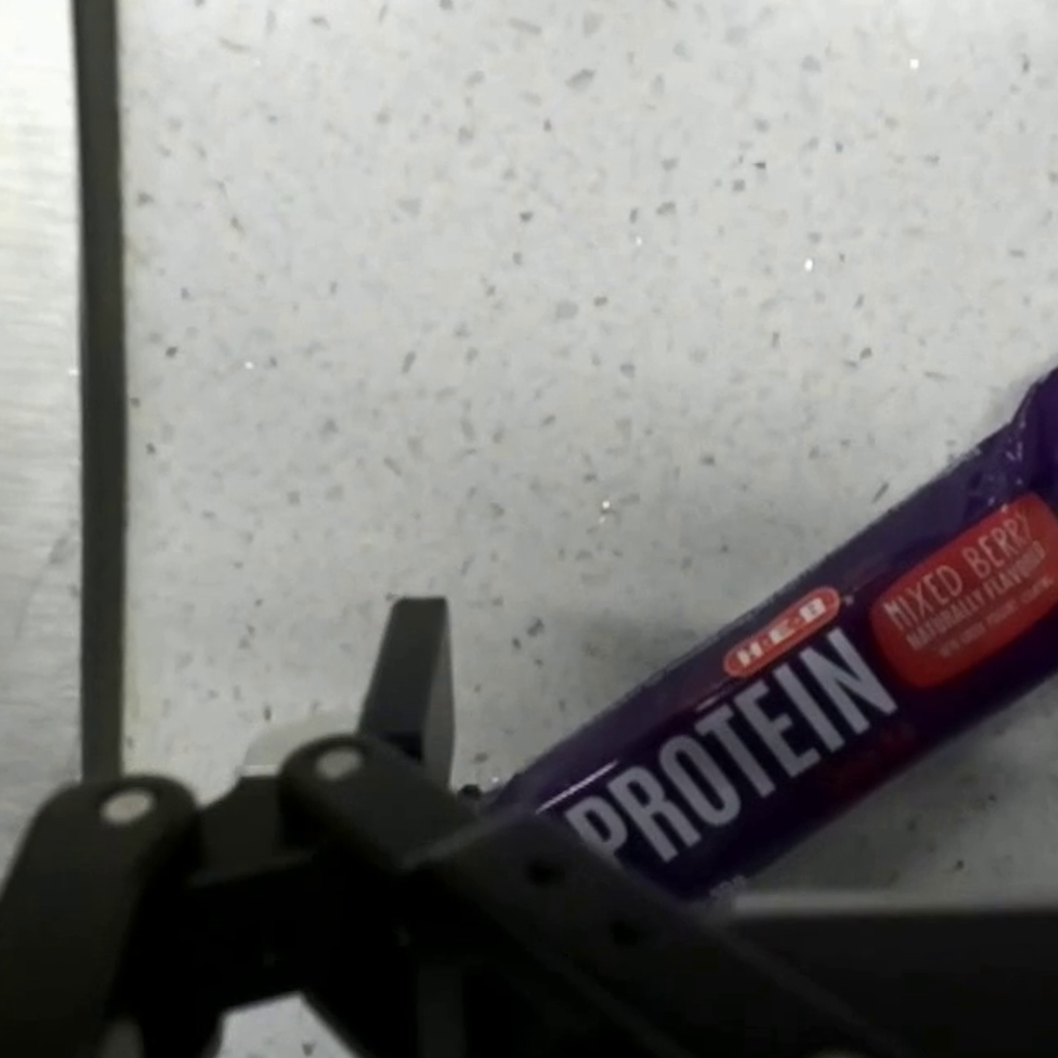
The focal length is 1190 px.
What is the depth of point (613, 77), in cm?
19.3
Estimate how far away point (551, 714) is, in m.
0.215
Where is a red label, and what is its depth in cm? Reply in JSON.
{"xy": [973, 595], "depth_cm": 19.0}
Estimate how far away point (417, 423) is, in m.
0.205
